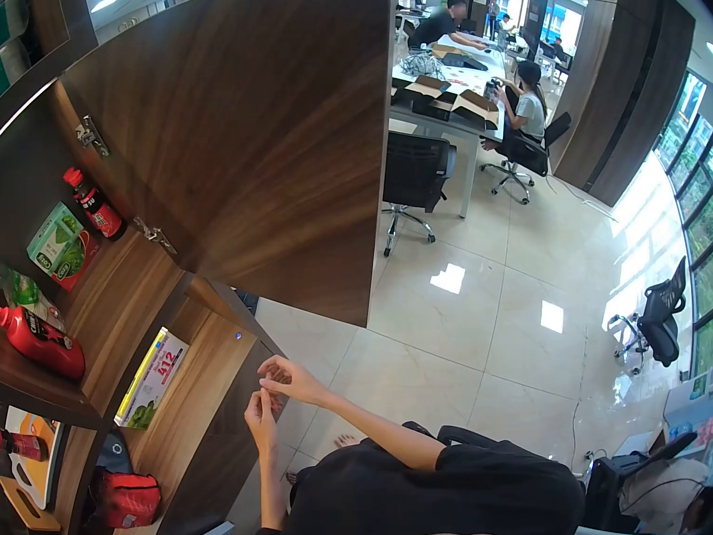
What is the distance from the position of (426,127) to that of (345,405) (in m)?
1.83

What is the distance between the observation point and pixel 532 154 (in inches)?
71.70

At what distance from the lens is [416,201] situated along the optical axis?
1435 mm

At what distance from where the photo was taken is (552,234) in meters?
2.05

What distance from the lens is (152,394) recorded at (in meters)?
0.66

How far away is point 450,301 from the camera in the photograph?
181.2cm

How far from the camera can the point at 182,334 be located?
820mm

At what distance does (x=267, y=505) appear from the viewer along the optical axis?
0.36 m

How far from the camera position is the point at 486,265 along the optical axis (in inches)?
76.48

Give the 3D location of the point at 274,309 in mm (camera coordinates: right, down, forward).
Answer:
(-497, 259, 1694)

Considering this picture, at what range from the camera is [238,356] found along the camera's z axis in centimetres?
81.2

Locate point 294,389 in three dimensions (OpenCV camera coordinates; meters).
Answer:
(-0.109, 0.218, 0.473)

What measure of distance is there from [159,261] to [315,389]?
0.40 meters

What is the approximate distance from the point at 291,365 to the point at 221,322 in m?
0.49

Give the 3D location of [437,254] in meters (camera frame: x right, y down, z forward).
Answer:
(0.573, -0.089, 1.987)

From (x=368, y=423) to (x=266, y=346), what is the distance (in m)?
0.57

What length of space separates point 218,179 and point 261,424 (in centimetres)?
43.0

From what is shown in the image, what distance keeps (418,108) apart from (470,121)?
337 millimetres
